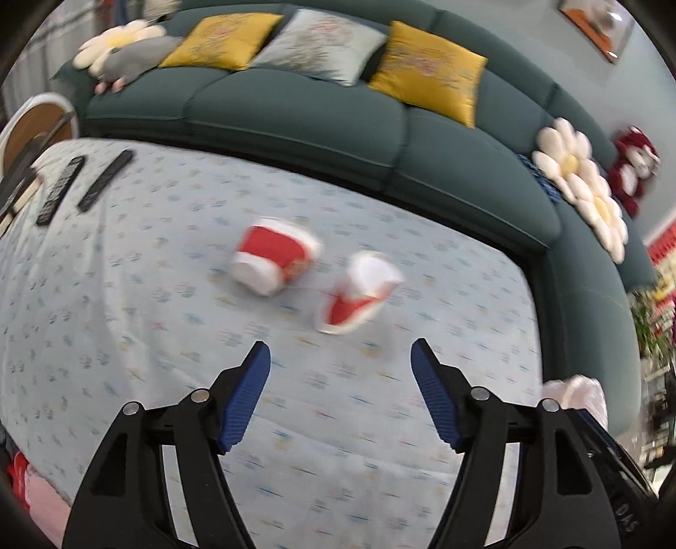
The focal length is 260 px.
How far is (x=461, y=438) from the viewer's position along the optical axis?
59mm

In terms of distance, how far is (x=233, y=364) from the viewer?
0.23m

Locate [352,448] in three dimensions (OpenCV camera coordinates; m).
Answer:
(0.013, 0.174, 0.218)

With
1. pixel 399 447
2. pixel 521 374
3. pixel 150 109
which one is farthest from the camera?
pixel 150 109

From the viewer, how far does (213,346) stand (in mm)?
238

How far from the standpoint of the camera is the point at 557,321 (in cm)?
62.2

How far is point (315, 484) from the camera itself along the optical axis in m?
0.19

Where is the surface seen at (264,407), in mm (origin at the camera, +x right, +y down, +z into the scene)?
(-72, 129, 221)

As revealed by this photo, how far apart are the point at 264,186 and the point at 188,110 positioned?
614 millimetres

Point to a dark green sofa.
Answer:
(295,118)

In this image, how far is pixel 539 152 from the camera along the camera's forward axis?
896 millimetres

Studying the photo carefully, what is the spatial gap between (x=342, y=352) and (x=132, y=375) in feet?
0.77

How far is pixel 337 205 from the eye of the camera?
379mm

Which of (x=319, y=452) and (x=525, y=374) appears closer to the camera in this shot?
(x=319, y=452)

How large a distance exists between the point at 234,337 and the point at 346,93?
827mm

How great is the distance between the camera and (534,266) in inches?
32.97
